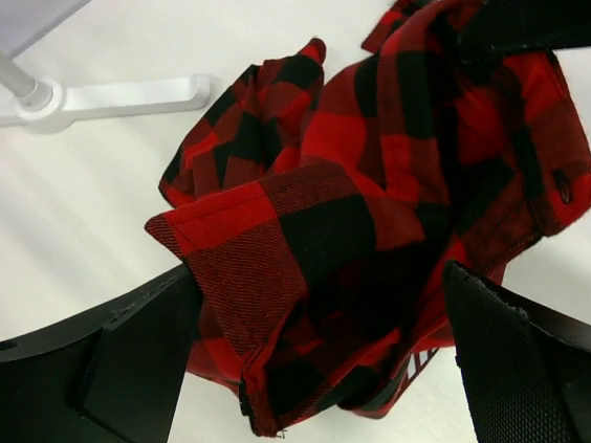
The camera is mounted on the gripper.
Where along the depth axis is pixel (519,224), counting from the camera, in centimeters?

16.6 cm

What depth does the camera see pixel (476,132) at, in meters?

0.198 m

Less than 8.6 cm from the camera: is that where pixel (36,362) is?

Yes

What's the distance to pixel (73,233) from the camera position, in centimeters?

41.7 cm

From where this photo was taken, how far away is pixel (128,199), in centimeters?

42.2 cm

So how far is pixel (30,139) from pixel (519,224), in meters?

0.497 m

